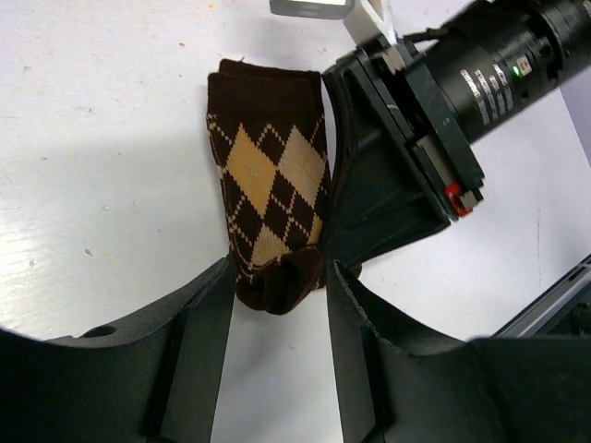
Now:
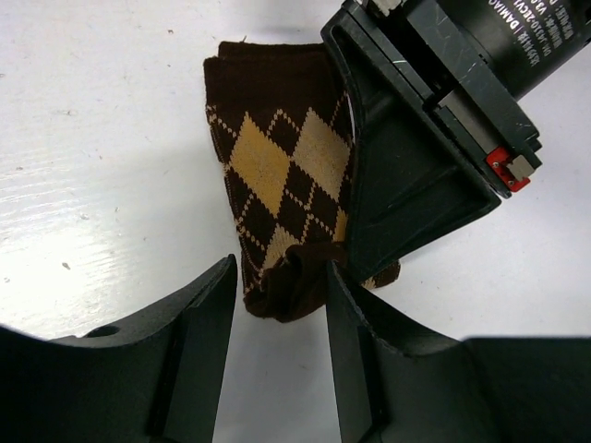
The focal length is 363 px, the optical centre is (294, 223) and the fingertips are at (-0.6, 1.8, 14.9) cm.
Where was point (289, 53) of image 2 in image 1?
[280, 77]
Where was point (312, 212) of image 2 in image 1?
[292, 216]
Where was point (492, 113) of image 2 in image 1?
[455, 158]
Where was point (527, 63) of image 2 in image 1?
[481, 122]
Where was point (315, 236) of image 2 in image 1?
[294, 237]
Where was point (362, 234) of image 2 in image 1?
[337, 239]
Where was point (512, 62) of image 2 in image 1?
[471, 120]
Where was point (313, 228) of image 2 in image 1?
[293, 229]
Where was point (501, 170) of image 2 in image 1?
[454, 200]
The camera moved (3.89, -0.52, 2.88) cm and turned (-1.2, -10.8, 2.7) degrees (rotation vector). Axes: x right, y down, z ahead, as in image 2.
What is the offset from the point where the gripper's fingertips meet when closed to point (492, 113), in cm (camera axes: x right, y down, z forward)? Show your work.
Same point in image 1: (455, 158)
Lens distortion: small
Corrected for the turn = (455, 158) rotated by (1.2, 10.8, -2.7) degrees = (542, 132)
Parallax in x = 542 - 492 = 50 px
Pixels from centre = 542 - 294 = 248 px
Depth = (focal length × move right - pixels from centre × move ahead) / parallax = (363 × 3.89 - 248 × 2.88) / 50 = (1412.07 - 714.24) / 50 = 697.83 / 50 = 14.0 cm
Right of the camera = (x - centre x) × depth / focal length = (492 - 294) × 14.0 / 363 = 7.6 cm
Down from the camera = (y - centre y) × depth / focal length = (113 - 223) × 14.0 / 363 = -4.2 cm
From the fingertips = (right, down, depth) - fingertips = (7.6, -4.2, 14.0) - (-0.6, 1.8, 14.9) = (8.2, -6.0, -0.9) cm
Between the fingers? no
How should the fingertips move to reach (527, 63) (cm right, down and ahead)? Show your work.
Same point in image 1: (481, 122)
Lens distortion: small
Corrected for the turn = (481, 122) rotated by (1.2, 10.8, -2.7) degrees = (574, 89)
Parallax in x = 574 - 527 = 47 px
Pixels from centre = 574 - 294 = 280 px
Depth = (focal length × move right - pixels from centre × move ahead) / parallax = (363 × 3.89 - 280 × 2.88) / 47 = (1412.07 - 806.4) / 47 = 605.67 / 47 = 12.9 cm
Right of the camera ≈ 8.4 cm
Down from the camera ≈ -5.8 cm
From the fingertips = (right, down, depth) - fingertips = (8.4, -5.8, 12.9) - (-0.6, 1.8, 14.9) = (9.0, -7.6, -2.0) cm
Between the fingers? no
